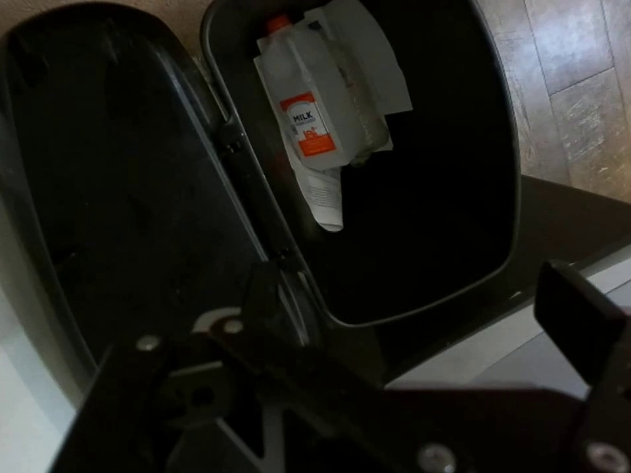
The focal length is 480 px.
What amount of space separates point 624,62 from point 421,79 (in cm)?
66.5

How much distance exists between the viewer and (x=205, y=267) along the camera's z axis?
1.382 feet

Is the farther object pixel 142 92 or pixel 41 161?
pixel 142 92

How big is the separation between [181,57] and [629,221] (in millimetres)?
537

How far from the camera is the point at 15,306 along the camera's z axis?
225 mm

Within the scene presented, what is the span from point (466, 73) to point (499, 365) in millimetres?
326

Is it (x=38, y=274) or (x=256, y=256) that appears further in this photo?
(x=256, y=256)

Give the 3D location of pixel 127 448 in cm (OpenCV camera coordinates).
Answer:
(-3.1, 3.5, 7.9)

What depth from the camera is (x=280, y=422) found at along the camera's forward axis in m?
0.096

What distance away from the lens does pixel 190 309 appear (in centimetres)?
38.3

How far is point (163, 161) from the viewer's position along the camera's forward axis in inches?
15.83

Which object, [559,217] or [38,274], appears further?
[559,217]

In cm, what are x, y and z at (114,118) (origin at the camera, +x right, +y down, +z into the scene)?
(-14.6, -8.6, 35.1)

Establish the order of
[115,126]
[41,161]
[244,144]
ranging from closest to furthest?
[41,161] → [115,126] → [244,144]

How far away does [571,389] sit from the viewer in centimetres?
52.4

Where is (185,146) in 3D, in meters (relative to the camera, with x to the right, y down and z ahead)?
(-0.119, -0.082, 0.441)

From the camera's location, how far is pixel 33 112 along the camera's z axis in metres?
0.270

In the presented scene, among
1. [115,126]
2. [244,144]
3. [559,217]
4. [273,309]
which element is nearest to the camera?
[273,309]

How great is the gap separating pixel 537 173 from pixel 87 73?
3.509ft

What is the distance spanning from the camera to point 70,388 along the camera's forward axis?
24.1 cm

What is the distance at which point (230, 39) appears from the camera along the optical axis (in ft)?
1.842

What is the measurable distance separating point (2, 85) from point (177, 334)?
203mm

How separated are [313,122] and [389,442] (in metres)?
0.741
